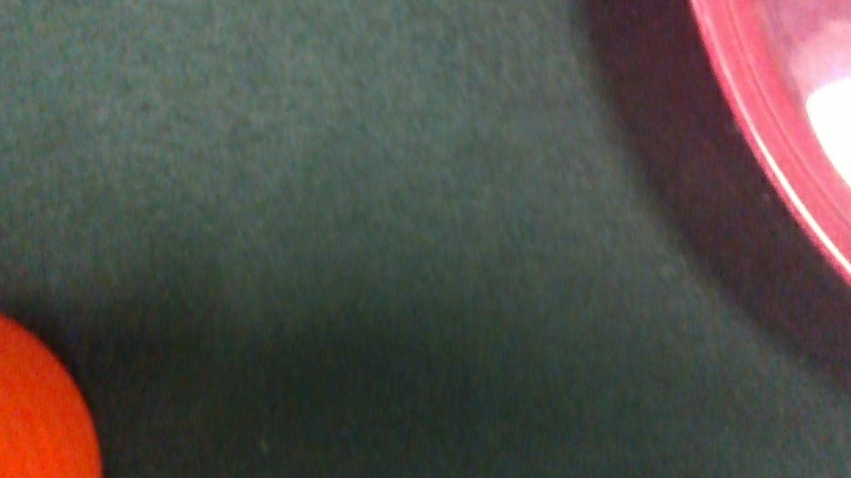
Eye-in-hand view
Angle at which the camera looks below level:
88°
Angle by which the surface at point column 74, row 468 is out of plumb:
3°
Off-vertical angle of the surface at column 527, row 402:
90°
